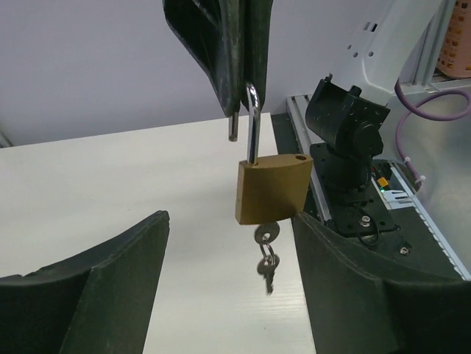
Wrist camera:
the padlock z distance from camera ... 0.129 metres
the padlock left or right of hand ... Right
